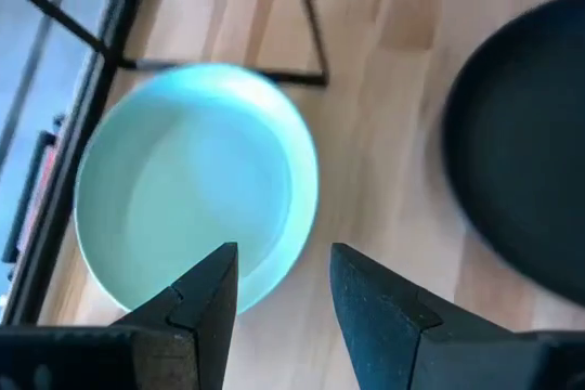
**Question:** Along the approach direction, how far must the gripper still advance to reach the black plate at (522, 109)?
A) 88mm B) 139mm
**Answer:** B

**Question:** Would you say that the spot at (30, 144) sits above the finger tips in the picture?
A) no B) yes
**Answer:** B

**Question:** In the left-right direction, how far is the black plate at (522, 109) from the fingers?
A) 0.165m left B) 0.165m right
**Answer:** B

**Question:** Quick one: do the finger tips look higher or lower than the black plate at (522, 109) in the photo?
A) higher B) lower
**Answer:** B

